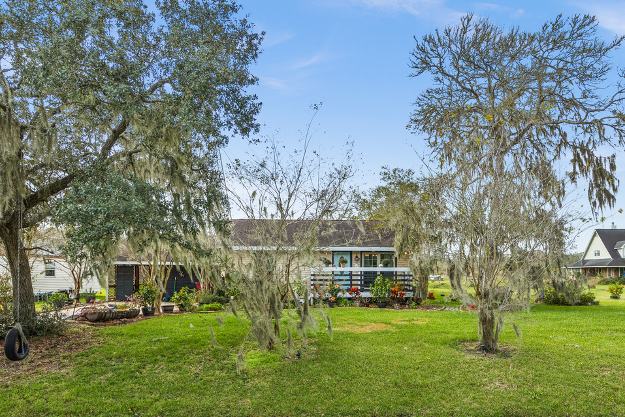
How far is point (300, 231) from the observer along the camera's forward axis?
9590 millimetres

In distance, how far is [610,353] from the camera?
9.06m

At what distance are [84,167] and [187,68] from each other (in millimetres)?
3205

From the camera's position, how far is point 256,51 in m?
11.3

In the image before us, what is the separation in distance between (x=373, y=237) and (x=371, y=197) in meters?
2.52

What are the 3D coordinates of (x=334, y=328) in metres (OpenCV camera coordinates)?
(0.68, 3.70, 12.42)

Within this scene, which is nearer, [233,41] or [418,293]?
[233,41]

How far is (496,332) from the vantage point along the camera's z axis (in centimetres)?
920

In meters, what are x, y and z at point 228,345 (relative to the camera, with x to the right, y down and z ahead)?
(-2.06, 3.42, 10.11)

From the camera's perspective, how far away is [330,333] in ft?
31.7

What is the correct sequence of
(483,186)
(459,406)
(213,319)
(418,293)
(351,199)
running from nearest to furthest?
(459,406)
(483,186)
(351,199)
(213,319)
(418,293)

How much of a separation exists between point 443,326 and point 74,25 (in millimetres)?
11809

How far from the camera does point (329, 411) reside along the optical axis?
22.0 ft

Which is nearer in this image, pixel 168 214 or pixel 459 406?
pixel 459 406

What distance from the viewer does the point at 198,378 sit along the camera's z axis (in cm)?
811

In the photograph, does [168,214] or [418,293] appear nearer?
[168,214]

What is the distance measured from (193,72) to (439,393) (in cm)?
798

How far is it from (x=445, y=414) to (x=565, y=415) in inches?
76.8

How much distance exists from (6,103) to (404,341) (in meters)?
10.3

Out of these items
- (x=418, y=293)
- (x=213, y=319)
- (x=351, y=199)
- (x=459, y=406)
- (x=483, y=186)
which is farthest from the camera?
(x=418, y=293)

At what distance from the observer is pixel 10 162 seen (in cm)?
905

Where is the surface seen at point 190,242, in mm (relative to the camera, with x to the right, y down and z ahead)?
(-2676, 803, 9398)

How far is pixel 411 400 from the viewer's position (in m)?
7.01
